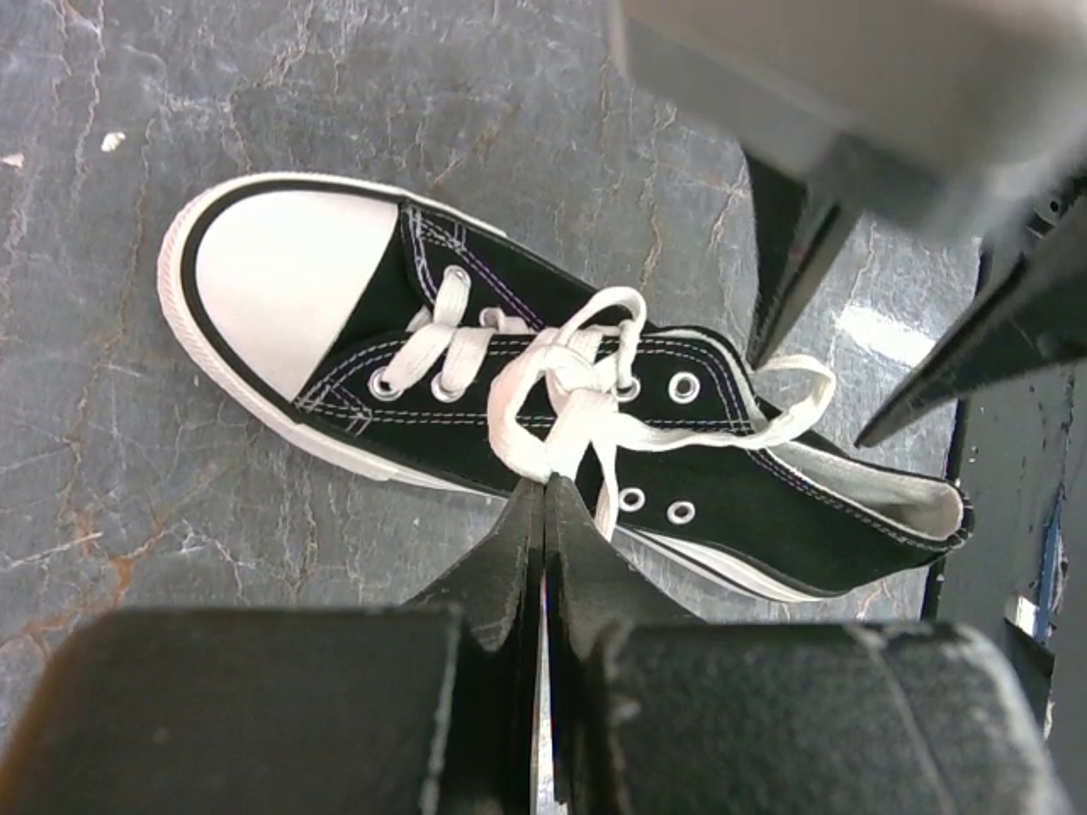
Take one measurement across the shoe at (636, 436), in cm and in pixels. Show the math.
Physical size: about 24.4 cm
Endpoints: (165, 242), (935, 559)
Size in pixels = sqrt((935 - 165)^2 + (559 - 242)^2) = 833 px
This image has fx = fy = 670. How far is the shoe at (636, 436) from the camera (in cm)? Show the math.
Depth = focal length * physical size / size in pixels = 670 * 24.4 / 833 = 19.6 cm
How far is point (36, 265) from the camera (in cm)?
19.9
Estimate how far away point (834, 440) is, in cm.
28.4
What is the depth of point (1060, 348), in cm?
12.0
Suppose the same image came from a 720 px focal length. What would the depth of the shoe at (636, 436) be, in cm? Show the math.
Depth = focal length * physical size / size in pixels = 720 * 24.4 / 833 = 21.1 cm
